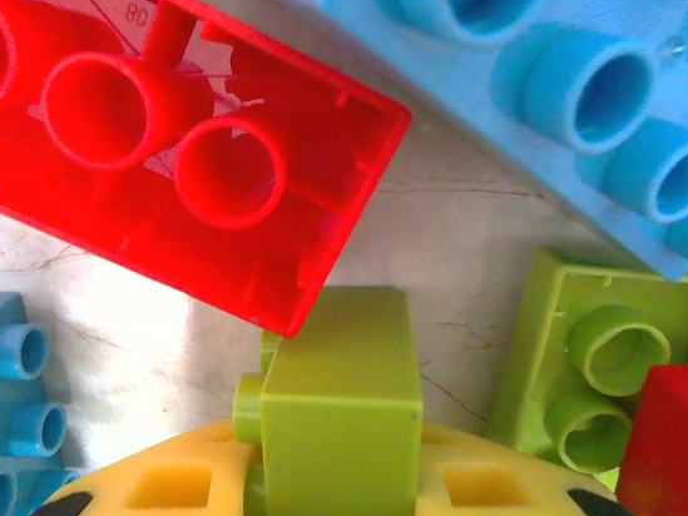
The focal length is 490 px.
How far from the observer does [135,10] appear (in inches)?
2.59

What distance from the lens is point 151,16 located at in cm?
6.6

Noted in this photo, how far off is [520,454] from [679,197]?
4.2cm

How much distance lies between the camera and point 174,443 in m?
0.07

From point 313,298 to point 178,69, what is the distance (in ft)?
0.12

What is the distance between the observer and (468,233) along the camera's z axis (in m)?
0.08

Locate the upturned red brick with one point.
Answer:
(156, 139)

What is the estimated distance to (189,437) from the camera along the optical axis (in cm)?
7.8

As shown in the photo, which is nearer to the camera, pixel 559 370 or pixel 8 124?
pixel 8 124

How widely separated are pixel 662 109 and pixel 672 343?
0.05 metres

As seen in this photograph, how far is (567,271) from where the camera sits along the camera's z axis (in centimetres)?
7.2

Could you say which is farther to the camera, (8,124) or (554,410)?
(554,410)

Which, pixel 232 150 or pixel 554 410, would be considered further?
pixel 554 410

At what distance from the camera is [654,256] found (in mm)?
63

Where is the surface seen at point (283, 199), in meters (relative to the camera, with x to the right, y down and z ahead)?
(-0.008, -0.007, 0.063)

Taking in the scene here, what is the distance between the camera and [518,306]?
88 millimetres

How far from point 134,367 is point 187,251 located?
41 mm

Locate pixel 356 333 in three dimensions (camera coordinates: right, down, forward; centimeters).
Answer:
(0.2, 1.1, 7.0)

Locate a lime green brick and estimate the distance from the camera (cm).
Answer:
(337, 433), 5.7 cm
